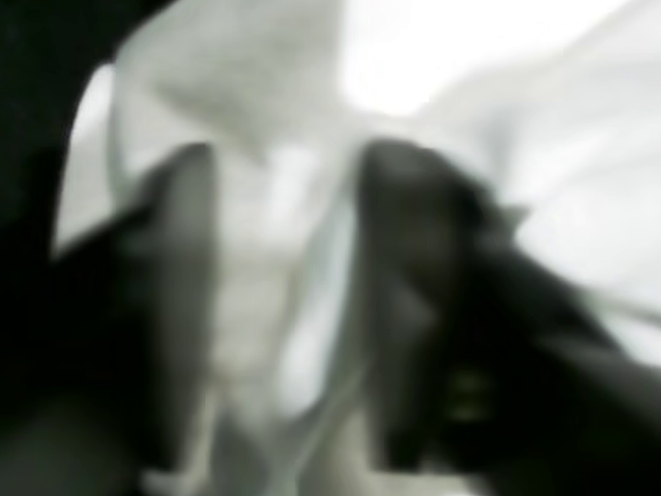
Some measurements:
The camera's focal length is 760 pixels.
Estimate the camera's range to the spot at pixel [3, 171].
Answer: Close to 17.1cm.
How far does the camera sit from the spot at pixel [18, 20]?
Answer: 16.2cm, roughly.
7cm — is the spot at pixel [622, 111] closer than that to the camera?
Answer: No.
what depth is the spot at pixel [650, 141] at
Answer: About 12.7cm from the camera.
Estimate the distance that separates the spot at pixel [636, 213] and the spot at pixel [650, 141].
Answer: Around 1.2cm, point to point.
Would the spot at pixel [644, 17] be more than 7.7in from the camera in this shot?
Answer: No.
